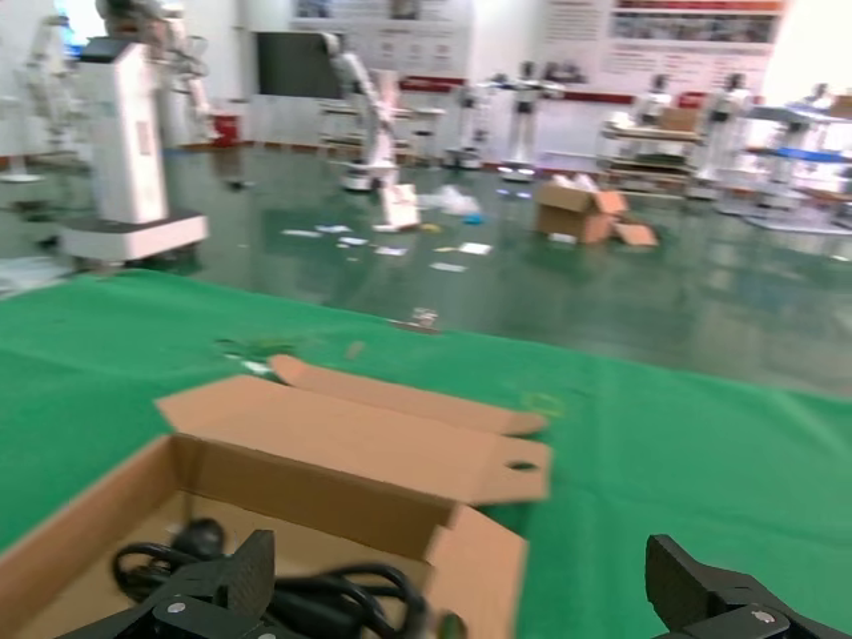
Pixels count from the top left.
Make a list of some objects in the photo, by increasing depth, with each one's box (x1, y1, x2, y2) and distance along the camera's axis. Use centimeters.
- black power cable: [112, 519, 427, 639]; 26.9 cm
- open cardboard box: [0, 357, 550, 639]; 37.3 cm
- white mobile robot: [60, 0, 216, 264]; 228.3 cm
- white paper sheet: [458, 242, 493, 256]; 362.1 cm
- open cardboard box: [535, 181, 628, 244]; 375.1 cm
- white mobile robot: [23, 15, 85, 154]; 389.1 cm
- white mobile robot: [801, 83, 835, 112]; 458.7 cm
- white mobile robot: [322, 33, 398, 192]; 475.0 cm
- white mobile robot: [688, 73, 752, 200]; 498.4 cm
- open cardboard box: [659, 108, 700, 133]; 514.6 cm
- white mobile robot: [626, 75, 674, 157]; 520.4 cm
- wall poster: [539, 0, 787, 96]; 521.0 cm
- black monitor: [254, 32, 345, 100]; 551.1 cm
- white mobile robot: [489, 61, 566, 182]; 582.5 cm
- white mobile robot: [443, 85, 489, 170]; 582.5 cm

